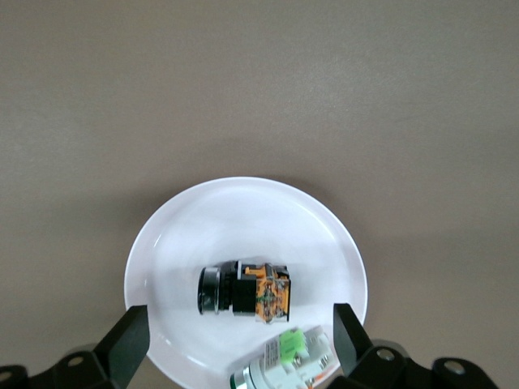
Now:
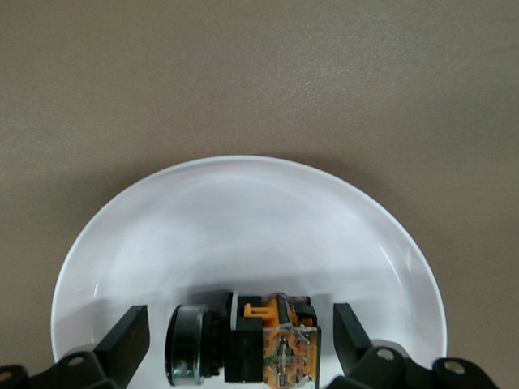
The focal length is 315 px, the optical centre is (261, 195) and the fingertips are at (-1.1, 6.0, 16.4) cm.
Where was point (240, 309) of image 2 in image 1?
[243, 270]
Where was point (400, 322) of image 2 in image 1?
[343, 282]
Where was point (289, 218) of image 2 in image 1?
[275, 215]
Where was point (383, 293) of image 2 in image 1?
[332, 264]
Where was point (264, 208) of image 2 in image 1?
[259, 209]
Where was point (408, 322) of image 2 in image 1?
[348, 283]
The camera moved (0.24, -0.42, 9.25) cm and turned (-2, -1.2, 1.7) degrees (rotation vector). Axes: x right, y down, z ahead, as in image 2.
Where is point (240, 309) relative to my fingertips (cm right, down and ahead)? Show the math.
In image 1: (243, 270)
Lens distortion: small
With the camera's turn undone = (243, 270) rotated by (2, 1.2, -1.7) degrees = (252, 259)
Disparity in y = 259 - 309 = -50 px
Pixels from centre = 259 - 195 = 64 px
Depth = (focal length * move down - pixels from centre * move ahead) / disparity = (315 * (-0.42) - 64 * 9.25) / (-50) = (-132.3 - 592) / (-50) = -724.3 / (-50) = 14.5 cm
Right of the camera = (x - centre x) * depth / focal length = (240 - 261) * 14.5 / 315 = -1.0 cm
Down from the camera = (y - centre y) * depth / focal length = (309 - 195) * 14.5 / 315 = 5.2 cm
Offset = (right, down, depth) - fingertips = (-1.0, 5.2, 14.5) - (-1.1, 6.0, 16.4) = (0.1, -0.8, -1.9) cm
Between the fingers? yes
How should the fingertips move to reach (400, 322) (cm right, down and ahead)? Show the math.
In image 1: (343, 282)
Lens distortion: small
With the camera's turn undone = (343, 282) rotated by (2, 1.2, -1.7) degrees = (352, 268)
Disparity in y = 268 - 322 = -54 px
Pixels from centre = 268 - 195 = 73 px
Depth = (focal length * move down - pixels from centre * move ahead) / disparity = (315 * (-0.42) - 73 * 9.25) / (-54) = (-132.3 - 675.25) / (-54) = -807.55 / (-54) = 15.0 cm
Right of the camera = (x - centre x) * depth / focal length = (400 - 261) * 15.0 / 315 = 6.6 cm
Down from the camera = (y - centre y) * depth / focal length = (322 - 195) * 15.0 / 315 = 6.0 cm
Offset = (right, down, depth) - fingertips = (6.6, 6.0, 15.0) - (-1.1, 6.0, 16.4) = (7.7, 0.0, -1.4) cm
Between the fingers? no
